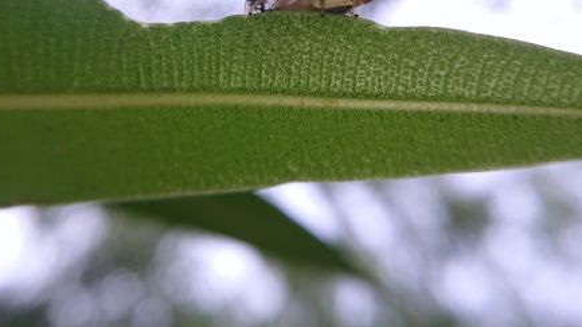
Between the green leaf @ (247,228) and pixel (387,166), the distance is 2 centimetres.
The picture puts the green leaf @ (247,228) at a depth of 9 centimetres.
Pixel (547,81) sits 7 centimetres from the camera.
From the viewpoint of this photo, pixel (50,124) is 7 centimetres away.
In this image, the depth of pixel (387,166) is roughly 8 centimetres.
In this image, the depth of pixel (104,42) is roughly 7 centimetres.
